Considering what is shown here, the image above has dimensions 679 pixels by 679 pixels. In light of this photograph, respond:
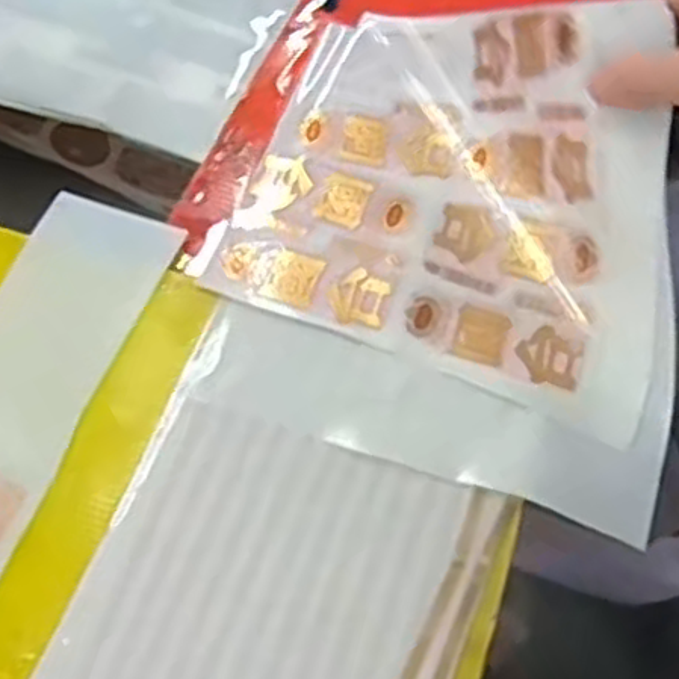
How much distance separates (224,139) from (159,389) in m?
0.149

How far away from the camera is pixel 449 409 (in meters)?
0.443

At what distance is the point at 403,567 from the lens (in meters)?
0.416

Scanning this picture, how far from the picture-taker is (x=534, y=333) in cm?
46.4

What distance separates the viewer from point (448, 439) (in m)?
0.439

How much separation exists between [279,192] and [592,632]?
76.7 centimetres

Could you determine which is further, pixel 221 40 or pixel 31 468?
pixel 221 40

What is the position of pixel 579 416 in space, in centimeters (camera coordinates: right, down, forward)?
(10.9, 3.5, 43.5)

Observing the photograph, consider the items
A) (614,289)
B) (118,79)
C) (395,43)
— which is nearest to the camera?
(614,289)

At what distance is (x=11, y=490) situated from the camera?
1.428 feet

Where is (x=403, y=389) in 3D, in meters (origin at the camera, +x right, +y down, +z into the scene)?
(0.030, 0.023, 0.447)

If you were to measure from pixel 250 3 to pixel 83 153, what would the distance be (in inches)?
5.96

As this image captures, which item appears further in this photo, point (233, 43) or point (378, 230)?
point (233, 43)

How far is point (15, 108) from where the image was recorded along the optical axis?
23.82 inches

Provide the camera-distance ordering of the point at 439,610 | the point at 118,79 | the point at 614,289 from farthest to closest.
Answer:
the point at 118,79, the point at 614,289, the point at 439,610

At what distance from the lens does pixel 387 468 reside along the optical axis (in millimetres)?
430

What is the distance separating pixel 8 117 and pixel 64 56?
54mm

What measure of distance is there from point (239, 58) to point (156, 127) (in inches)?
2.85

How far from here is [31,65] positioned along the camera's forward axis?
60.9 centimetres

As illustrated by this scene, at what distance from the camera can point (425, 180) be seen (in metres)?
0.508

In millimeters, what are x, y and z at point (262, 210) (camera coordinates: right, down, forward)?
(-40, -66, 491)

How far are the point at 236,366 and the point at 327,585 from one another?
0.109 m

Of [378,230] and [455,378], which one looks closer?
[455,378]
